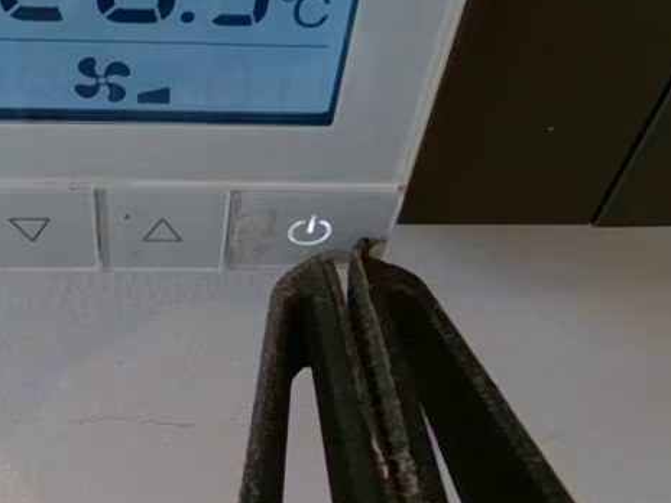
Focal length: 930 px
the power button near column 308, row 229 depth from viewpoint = 113 mm
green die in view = no
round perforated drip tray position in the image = not in frame
